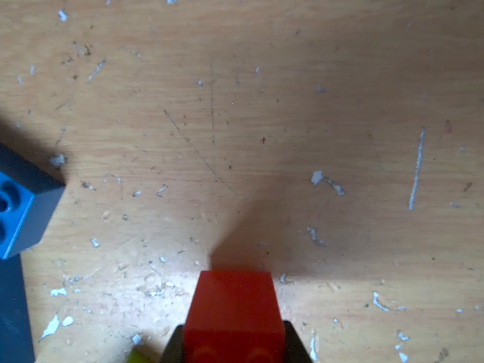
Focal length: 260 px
Question: How far are the gripper fingertips from the red square at (x=234, y=328)?
Answer: Around 24 mm, I'd say.

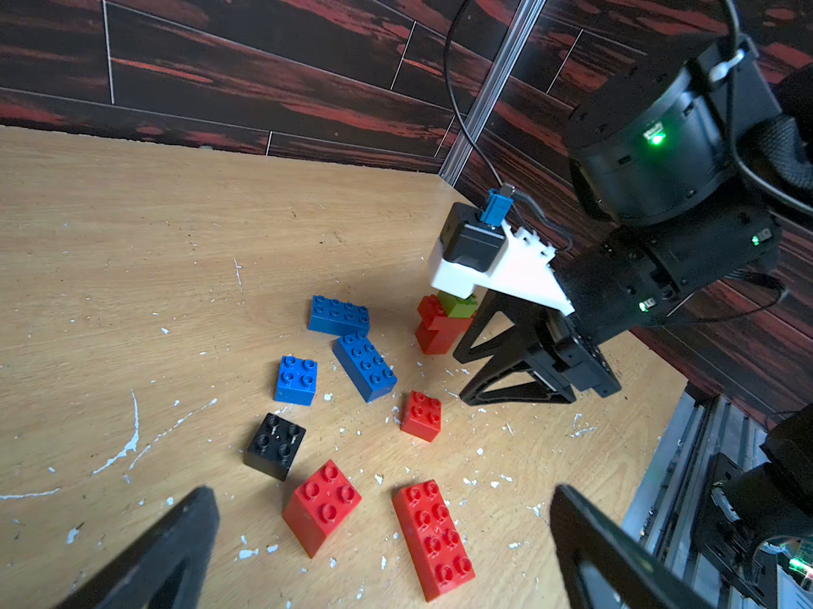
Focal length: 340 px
Question: How far are the gripper fingertips from the blue square at (x=298, y=371)?
Answer: Around 202 mm, I'd say.

